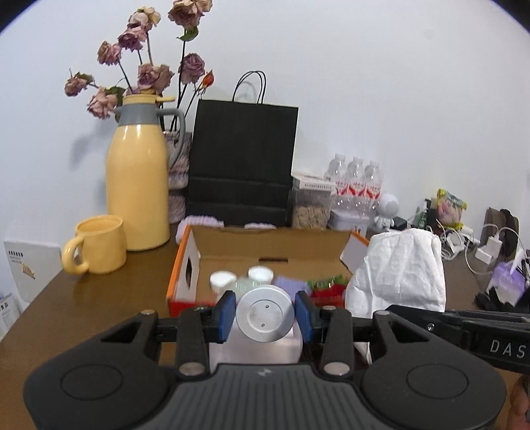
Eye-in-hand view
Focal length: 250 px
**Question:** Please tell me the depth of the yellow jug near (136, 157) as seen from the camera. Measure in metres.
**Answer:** 0.389m

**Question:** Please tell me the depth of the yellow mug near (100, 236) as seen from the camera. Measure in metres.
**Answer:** 0.333m

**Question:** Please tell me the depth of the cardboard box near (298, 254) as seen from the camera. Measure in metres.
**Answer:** 0.481m

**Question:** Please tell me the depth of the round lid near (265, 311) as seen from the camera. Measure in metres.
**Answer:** 0.143m

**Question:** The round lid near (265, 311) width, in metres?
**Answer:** 0.035m

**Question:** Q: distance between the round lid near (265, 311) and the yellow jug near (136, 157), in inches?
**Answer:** 15.4in

